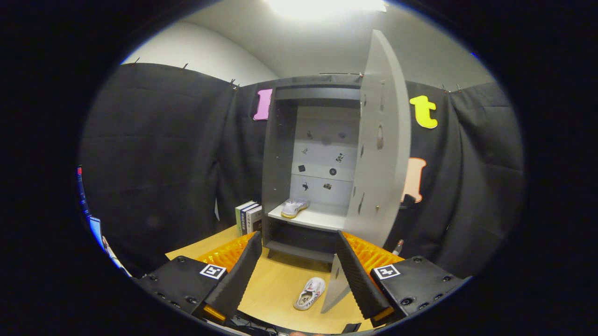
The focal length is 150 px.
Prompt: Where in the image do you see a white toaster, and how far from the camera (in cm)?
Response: I don't see a white toaster.

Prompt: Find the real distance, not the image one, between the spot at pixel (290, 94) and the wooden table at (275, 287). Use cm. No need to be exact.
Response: 90 cm

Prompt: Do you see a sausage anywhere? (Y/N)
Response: N

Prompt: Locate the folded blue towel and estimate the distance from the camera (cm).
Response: I don't see any folded blue towel in this image.

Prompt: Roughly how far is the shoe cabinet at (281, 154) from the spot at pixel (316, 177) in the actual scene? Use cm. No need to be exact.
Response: 25 cm

